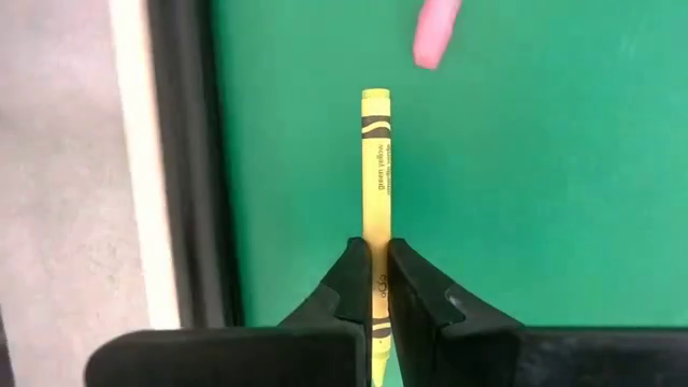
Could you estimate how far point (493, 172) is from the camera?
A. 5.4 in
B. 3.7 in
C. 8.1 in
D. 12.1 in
A. 5.4 in
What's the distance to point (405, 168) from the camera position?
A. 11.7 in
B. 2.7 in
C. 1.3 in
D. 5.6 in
D. 5.6 in
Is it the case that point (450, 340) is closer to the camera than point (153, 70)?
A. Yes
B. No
A. Yes
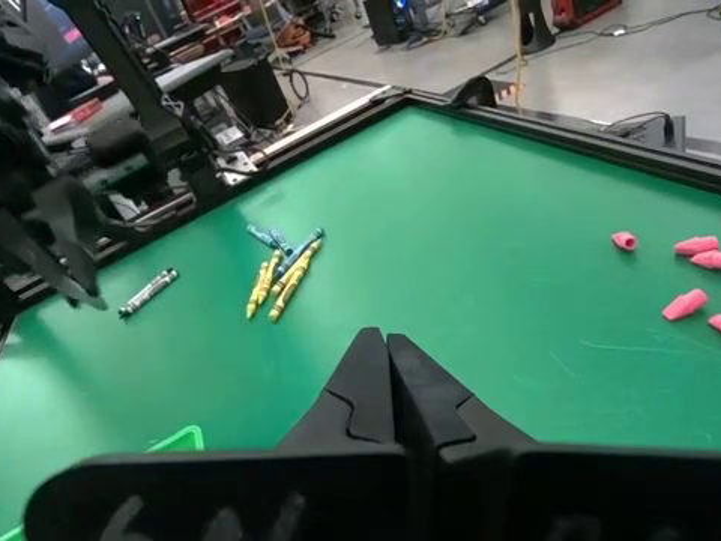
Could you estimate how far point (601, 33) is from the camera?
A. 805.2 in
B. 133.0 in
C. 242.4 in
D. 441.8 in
B. 133.0 in
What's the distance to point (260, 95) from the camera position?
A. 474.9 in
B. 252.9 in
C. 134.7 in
C. 134.7 in
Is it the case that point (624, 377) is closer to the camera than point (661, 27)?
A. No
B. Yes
B. Yes
